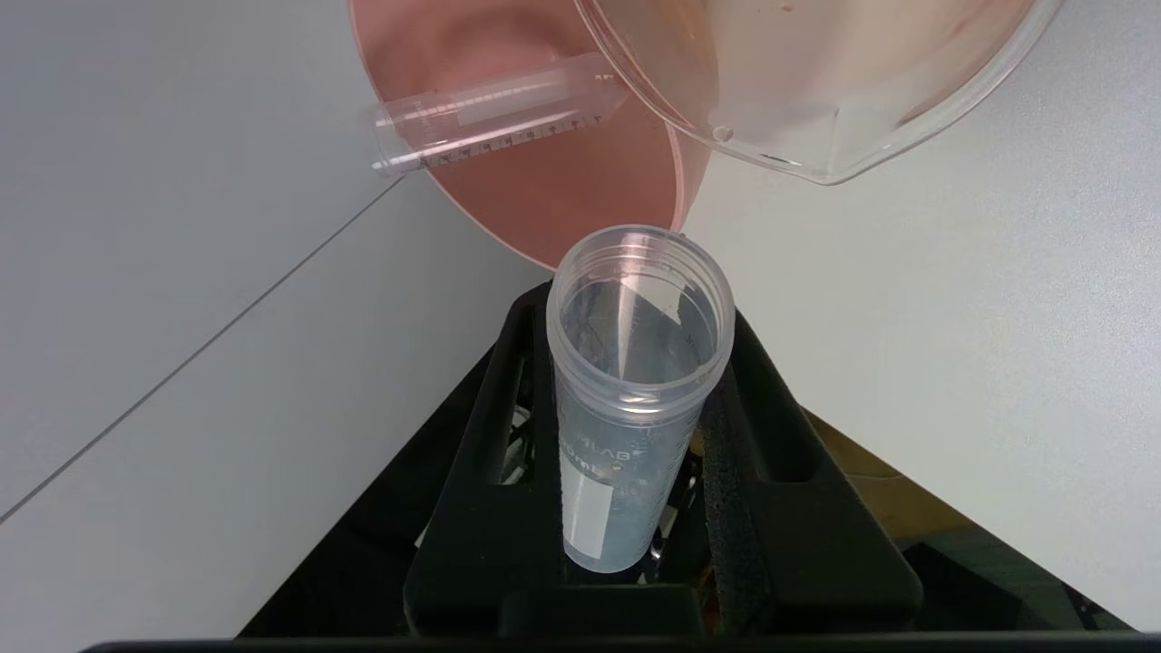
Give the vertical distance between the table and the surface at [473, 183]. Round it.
~7 cm.
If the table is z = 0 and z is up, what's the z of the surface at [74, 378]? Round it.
~26 cm.
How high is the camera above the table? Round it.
~20 cm.
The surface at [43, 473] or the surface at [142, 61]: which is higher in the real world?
The surface at [43, 473].
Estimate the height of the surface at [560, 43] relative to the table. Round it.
~2 cm.
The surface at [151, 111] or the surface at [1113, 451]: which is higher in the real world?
The surface at [151, 111].
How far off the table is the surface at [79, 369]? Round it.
~25 cm.
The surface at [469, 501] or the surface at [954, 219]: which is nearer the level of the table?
The surface at [954, 219].
